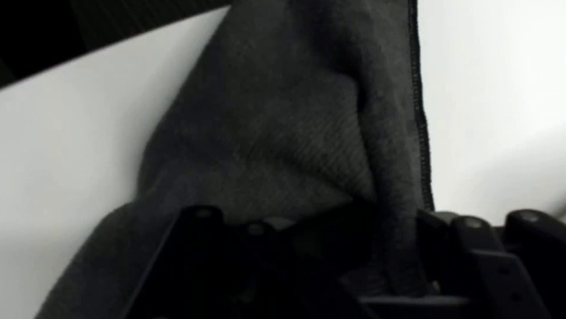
Operator: What's the difference between how far point x=483, y=185 is and how far the towel @ x=290, y=107 is from the camera?
Robot: Around 8.1 centimeters, I think.
Operator: Point x=126, y=180 and point x=487, y=272: which of them is farther from the lens?
Robot: Point x=126, y=180 is further away.
Operator: Using depth, how far is point x=290, y=135 from point x=154, y=110?
Robot: Approximately 8.5 centimeters.
Operator: what depth is point x=154, y=110 at
Robot: About 20.9 centimeters from the camera.
